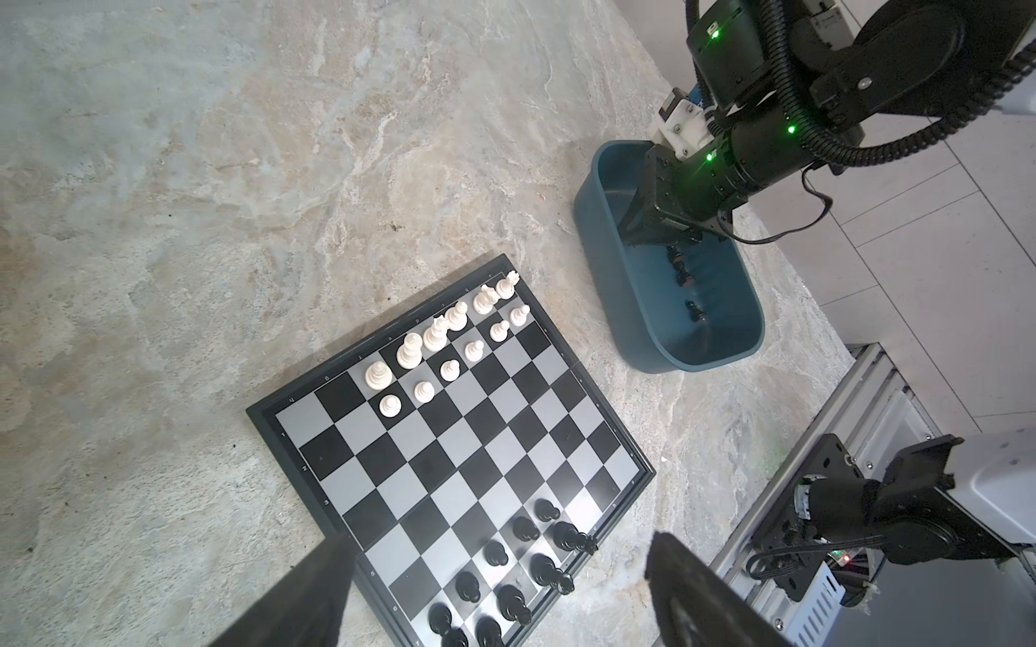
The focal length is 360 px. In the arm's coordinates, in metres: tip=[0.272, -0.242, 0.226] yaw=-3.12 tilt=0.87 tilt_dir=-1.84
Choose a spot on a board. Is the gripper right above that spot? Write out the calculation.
Board: at (426, 479)
Spot straight below the gripper: (409, 511)
Gap right in the picture ≈ 0.011 m
Gap up in the picture ≈ 0.021 m
Picture right, in the arm's axes = (cos(yaw), sin(yaw)) = (cos(-3.12), sin(-3.12)) = (-1.000, -0.022)
Picture up, in the arm's axes = (-sin(yaw), cos(yaw)) = (0.022, -1.000)
Move = gap right × picture right + gap up × picture up = 0.011 × (-1.000, -0.022) + 0.021 × (0.022, -1.000) = (-0.011, -0.021) m
Goal = tip + move = (0.272, -0.242) + (-0.011, -0.021) = (0.261, -0.263) m
Length of the move = √((-0.011)² + (-0.021)²) = 0.024 m
Lined up (within 0.02 m)? 0.024 ≥ 0.02, so no
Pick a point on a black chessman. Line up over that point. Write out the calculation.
Black chessman: at (548, 576)
Spot straight below the gripper: (409, 511)
Gap right in the picture ≈ 0.107 m
Gap up in the picture ≈ -0.044 m
Picture right, in the arm's axes = (cos(yaw), sin(yaw)) = (cos(-3.12), sin(-3.12)) = (-1.000, -0.022)
Picture up, in the arm's axes = (-sin(yaw), cos(yaw)) = (0.022, -1.000)
Move = gap right × picture right + gap up × picture up = 0.107 × (-1.000, -0.022) + (-0.044) × (0.022, -1.000) = (-0.108, 0.042) m
Goal = tip + move = (0.272, -0.242) + (-0.108, 0.042) = (0.164, -0.200) m
Length of the move = √((-0.108)² + 0.042²) = 0.116 m
Lined up to begin with (within 0.02 m)? 0.116 ≥ 0.02, so no
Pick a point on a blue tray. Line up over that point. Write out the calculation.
Blue tray: at (624, 288)
Spot straight below the gripper: (409, 511)
Gap right in the picture ≈ 0.190 m
Gap up in the picture ≈ 0.188 m
Picture right, in the arm's axes = (cos(yaw), sin(yaw)) = (cos(-3.12), sin(-3.12)) = (-1.000, -0.022)
Picture up, in the arm's axes = (-sin(yaw), cos(yaw)) = (0.022, -1.000)
Move = gap right × picture right + gap up × picture up = 0.190 × (-1.000, -0.022) + 0.188 × (0.022, -1.000) = (-0.186, -0.192) m
Goal = tip + move = (0.272, -0.242) + (-0.186, -0.192) = (0.086, -0.434) m
Length of the move = √((-0.186)² + (-0.192)²) = 0.267 m
Lined up to begin with (within 0.02 m)? 0.267 ≥ 0.02, so no
